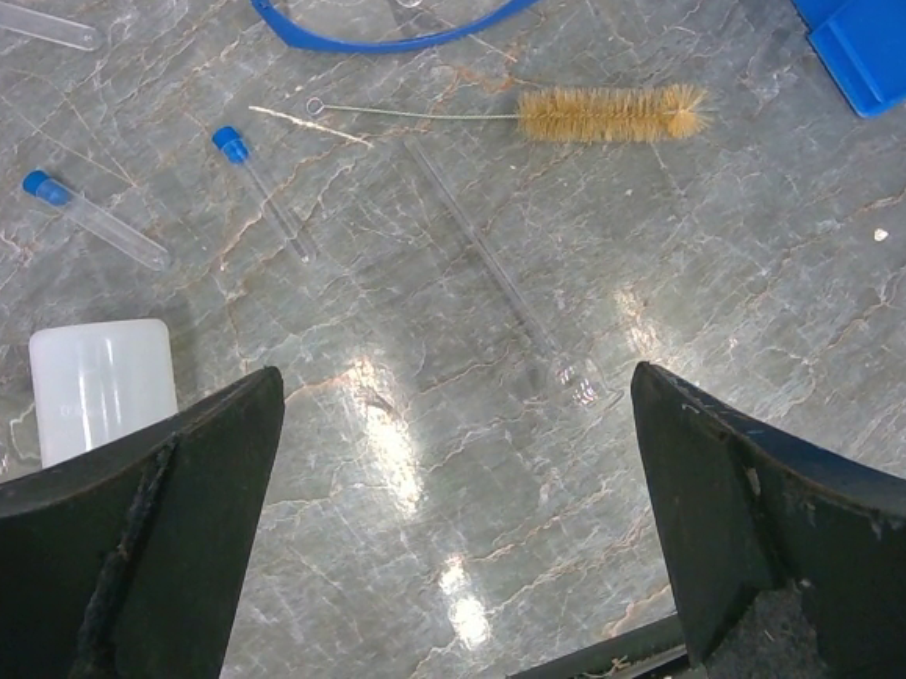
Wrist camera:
If the tan-bristled tube brush seen at (557, 114) were picked up and set down at the white bottle seen at (102, 377), it would have traveled across the image to the left.
Looking at the image, the tan-bristled tube brush seen at (557, 114) is positioned relative to the white bottle seen at (102, 377) in this vertical direction: up.
